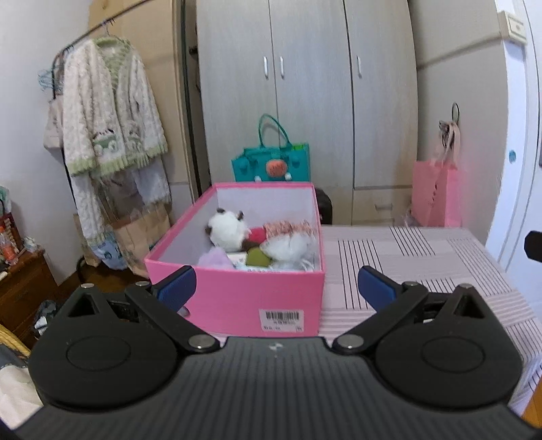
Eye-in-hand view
<question>Along the viewing direction, how far away is the pink box at pixel (237,298)?</question>
<answer>26.3 centimetres or so.</answer>
<question>please estimate depth for the striped bed cover at pixel (423,257)</question>
<answer>About 41.8 centimetres from the camera.</answer>
<question>Measure the striped bed cover at pixel (423,257) to the white panda plush at pixel (225,230), straight line.</question>
<answer>It's about 37.8 centimetres.</answer>
<question>Estimate depth: the white panda plush at pixel (225,230).</question>
<answer>Roughly 44.6 centimetres.</answer>
<question>distance from camera to the spot at (153,103)?</question>
<answer>It's about 108.9 centimetres away.</answer>
<question>The spot at (161,268) is how far from the camera?</question>
<answer>25.9 centimetres, roughly.</answer>
<question>camera to the spot at (382,237) distance pls</question>
<answer>About 50.1 centimetres from the camera.</answer>
<question>Straight-line distance, the pink box at pixel (237,298) to the spot at (229,139)?</question>
<answer>I get 99.8 centimetres.</answer>
